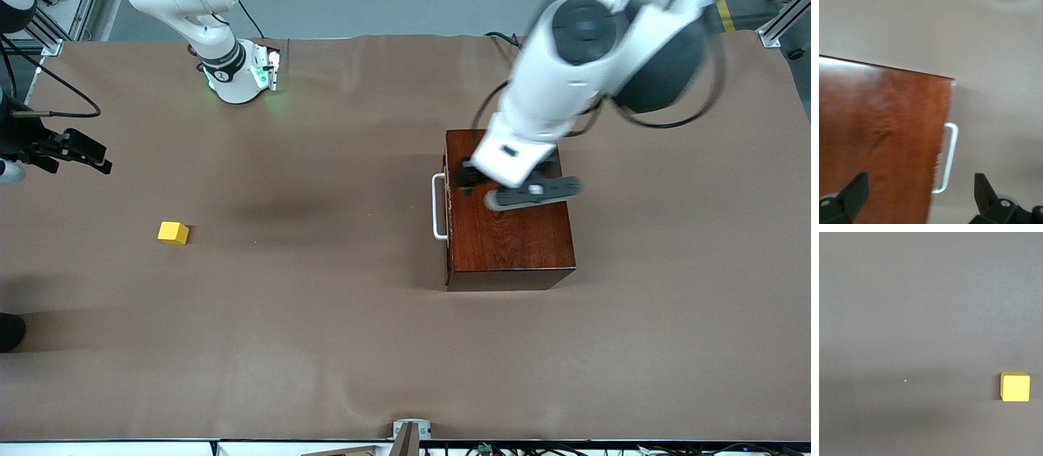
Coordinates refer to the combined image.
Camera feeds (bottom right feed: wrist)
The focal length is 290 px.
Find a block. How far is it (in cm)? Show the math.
Pixel: (1015, 387)
Edge pixels: (1000, 387), (1029, 387)
Size in the image = 1029 - 1000 = 29 px
Real size ≈ 5.6 cm
Distance = focal length * real size / size in the image = 290 * 5.6 / 29 = 56.0 cm
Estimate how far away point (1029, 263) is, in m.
0.549
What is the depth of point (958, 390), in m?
0.596
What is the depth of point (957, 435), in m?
0.612
